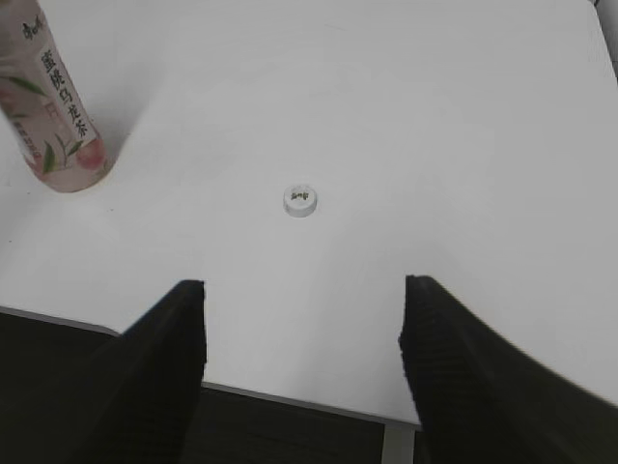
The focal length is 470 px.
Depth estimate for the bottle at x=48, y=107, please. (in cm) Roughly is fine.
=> ~37 centimetres.
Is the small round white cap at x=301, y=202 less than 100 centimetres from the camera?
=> Yes.
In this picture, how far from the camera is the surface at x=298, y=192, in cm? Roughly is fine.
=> ~43 centimetres.
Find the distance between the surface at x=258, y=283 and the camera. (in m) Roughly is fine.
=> ~0.38 metres.
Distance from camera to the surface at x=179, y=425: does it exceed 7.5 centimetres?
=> Yes.
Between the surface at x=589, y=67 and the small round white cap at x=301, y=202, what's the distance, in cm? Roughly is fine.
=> ~39 centimetres.
